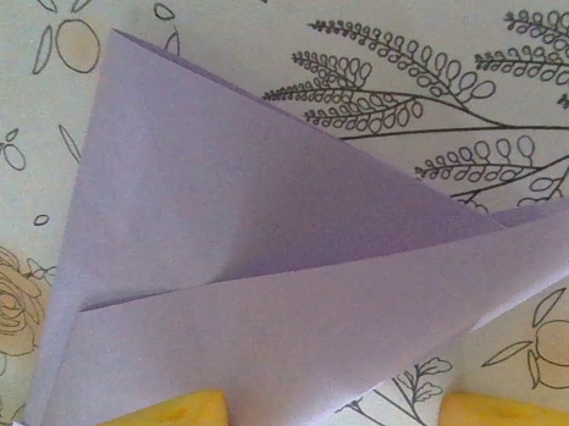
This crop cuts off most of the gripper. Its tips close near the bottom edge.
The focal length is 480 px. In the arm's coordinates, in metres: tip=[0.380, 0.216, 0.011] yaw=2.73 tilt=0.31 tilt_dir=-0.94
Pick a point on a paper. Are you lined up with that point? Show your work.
Paper: at (283, 254)
Going straight down, the gripper lands at: (341, 410)
Error right in the picture ≈ -0.009 m
Error up in the picture ≈ 0.033 m
Picture right, in the arm's axes = (cos(yaw), sin(yaw)) = (cos(2.73), sin(2.73)) = (-0.916, 0.400)
Picture up, in the arm's axes = (-sin(yaw), cos(yaw)) = (-0.400, -0.916)
Move = error right * picture right + error up * picture up = -0.009 * (-0.916, 0.400) + 0.033 * (-0.400, -0.916) = (-0.005, -0.034) m
Goal = tip + move = (0.380, 0.216) + (-0.005, -0.034) = (0.375, 0.182) m
Distance to move = sqrt((-0.005)^2 + (-0.034)^2) = 0.034 m
Lined up (within 0.02 m)? 0.034 >= 0.02, so no
